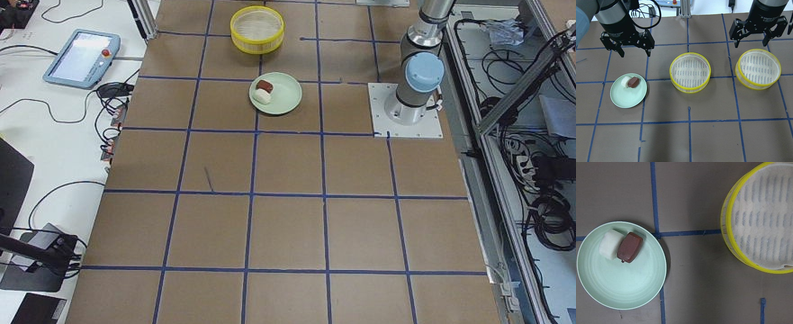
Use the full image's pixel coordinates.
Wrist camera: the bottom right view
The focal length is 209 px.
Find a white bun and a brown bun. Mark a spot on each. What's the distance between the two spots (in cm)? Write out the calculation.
White bun: at (609, 244), depth ≈ 44.5 cm
Brown bun: at (630, 246), depth ≈ 44.2 cm
Gap in the image plane ≈ 4.6 cm
Depth gap = 44.5 - 44.2 = 0.3 cm
Distance = √(gap in the image plane² + depth gap²) = √(4.6² + 0.3²) = 4.6 cm
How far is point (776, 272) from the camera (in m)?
0.423
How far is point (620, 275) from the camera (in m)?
0.489
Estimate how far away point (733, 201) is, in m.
0.383
